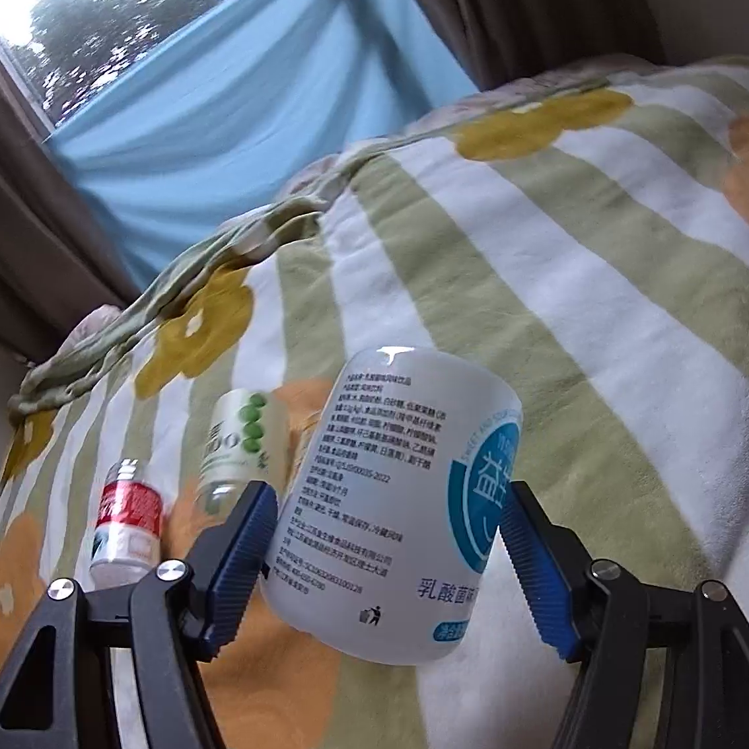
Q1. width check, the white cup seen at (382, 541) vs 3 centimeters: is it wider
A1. yep

